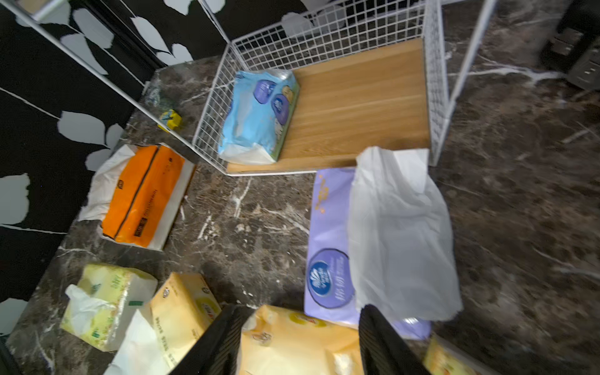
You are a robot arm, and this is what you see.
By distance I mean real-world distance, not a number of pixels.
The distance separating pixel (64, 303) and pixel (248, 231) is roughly 17 inches.
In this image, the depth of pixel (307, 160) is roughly 12 inches.
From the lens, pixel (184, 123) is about 19 inches away.
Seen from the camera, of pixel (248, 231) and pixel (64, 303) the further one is pixel (64, 303).
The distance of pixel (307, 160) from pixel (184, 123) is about 13 inches.
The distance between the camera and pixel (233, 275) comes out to 11 inches.
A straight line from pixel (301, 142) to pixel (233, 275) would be 8 inches long.
